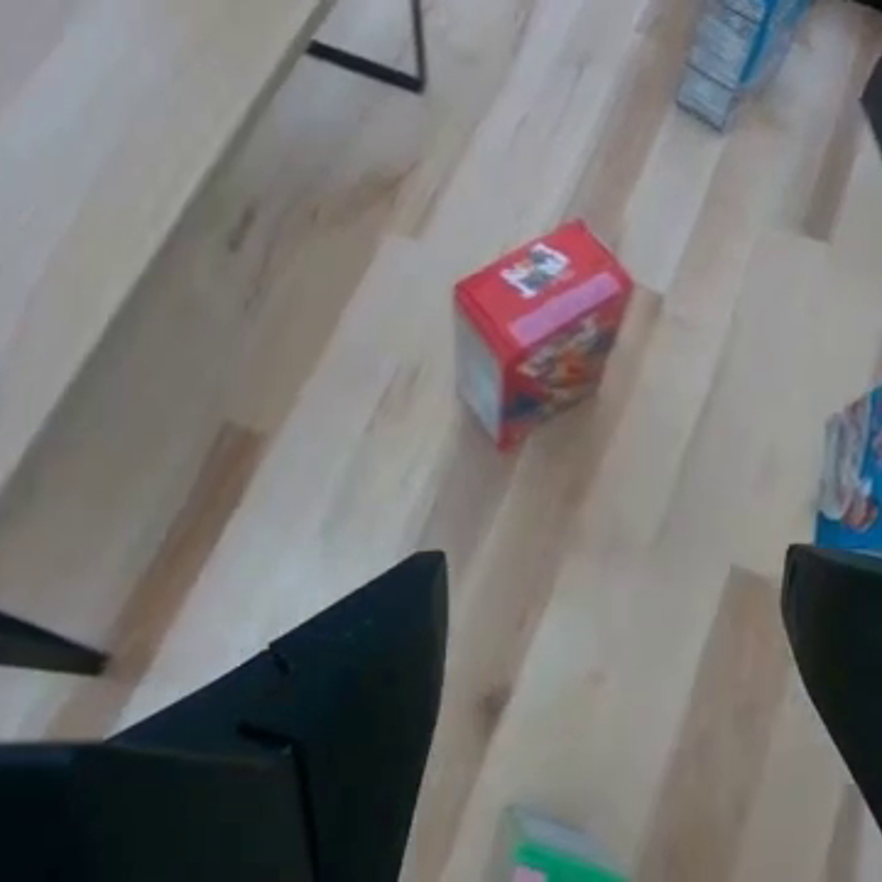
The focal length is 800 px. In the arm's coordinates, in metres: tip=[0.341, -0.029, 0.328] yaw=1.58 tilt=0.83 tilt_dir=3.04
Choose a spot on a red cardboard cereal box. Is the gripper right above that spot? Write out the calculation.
Red cardboard cereal box: at (542, 305)
Spot straight below the gripper: (489, 782)
Offset right in the picture ≈ 0.010 m
Offset up in the picture ≈ 0.183 m
Picture right, in the arm's axes = (cos(yaw), sin(yaw)) = (cos(1.58), sin(1.58)) = (-0.009, 1.000)
Picture up, in the arm's axes = (-sin(yaw), cos(yaw)) = (-1.000, -0.009)
Move = offset right * picture right + offset up * picture up = 0.010 * (-0.009, 1.000) + 0.183 * (-1.000, -0.009) = (-0.183, 0.008) m
New position = tip + move = (0.341, -0.029) + (-0.183, 0.008) = (0.158, -0.021) m
Length of the move = sqrt((-0.183)^2 + 0.008^2) = 0.183 m
Lined up (within 0.02 m)? 0.183 >= 0.02, so no
